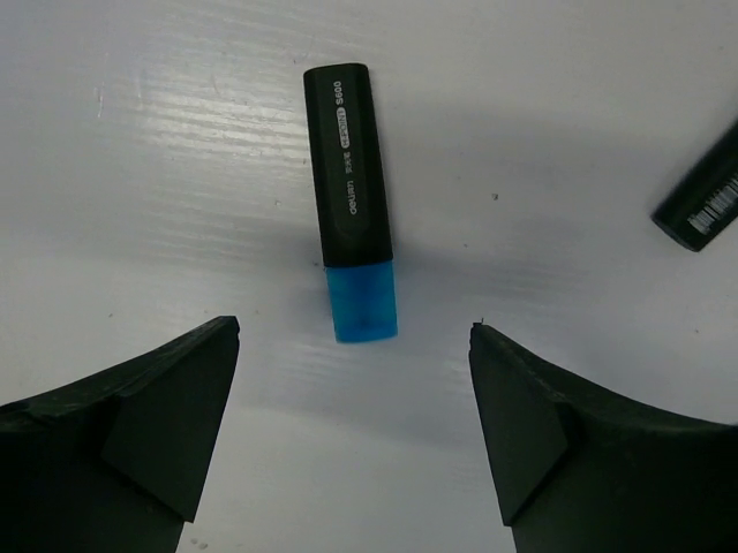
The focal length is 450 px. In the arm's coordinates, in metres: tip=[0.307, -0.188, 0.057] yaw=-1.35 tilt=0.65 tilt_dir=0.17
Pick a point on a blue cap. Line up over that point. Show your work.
Blue cap: at (360, 290)
Going straight down, the gripper lands at: (351, 306)
Error right in the picture ≈ 0.003 m
Error up in the picture ≈ 0.006 m
Picture right, in the arm's axes = (cos(yaw), sin(yaw)) = (cos(-1.35), sin(-1.35)) = (0.219, -0.976)
Picture up, in the arm's axes = (-sin(yaw), cos(yaw)) = (0.976, 0.219)
Move = error right · picture right + error up · picture up = 0.003 · (0.219, -0.976) + 0.006 · (0.976, 0.219) = (0.007, -0.002) m
Goal = tip + move = (0.307, -0.188) + (0.007, -0.002) = (0.314, -0.190) m
Length of the move = √(0.007² + (-0.002)²) = 0.007 m
Lined up before moving (within 0.02 m)? 0.007 < 0.02, so yes
